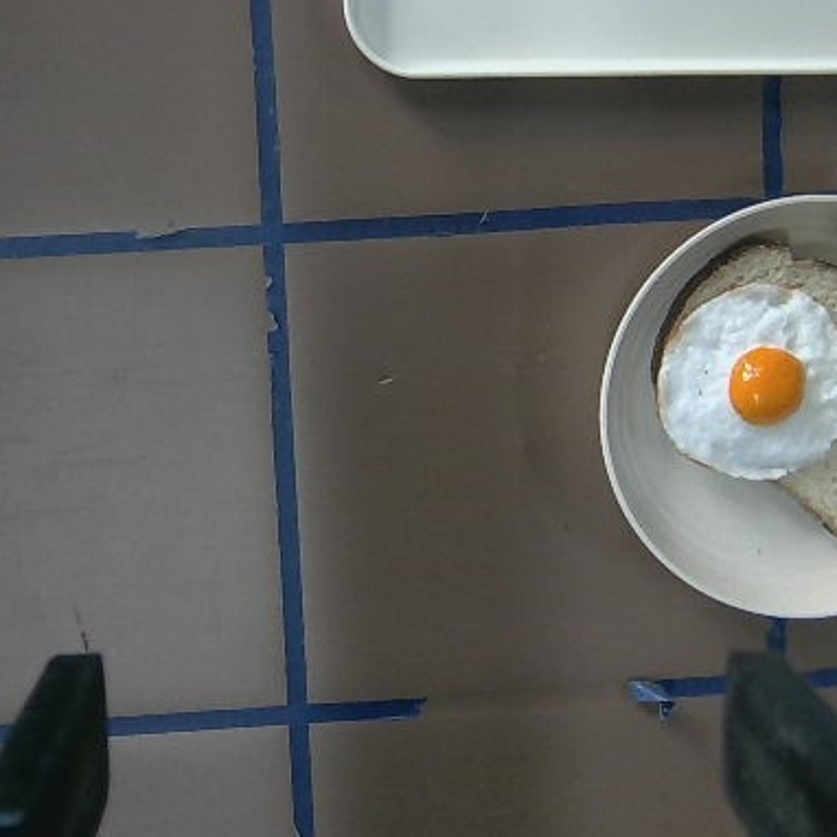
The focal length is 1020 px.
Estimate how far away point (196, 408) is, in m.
0.490
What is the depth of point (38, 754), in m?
0.118
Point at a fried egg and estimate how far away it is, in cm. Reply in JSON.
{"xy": [757, 388], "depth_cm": 45.7}
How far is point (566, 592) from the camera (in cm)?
50.2
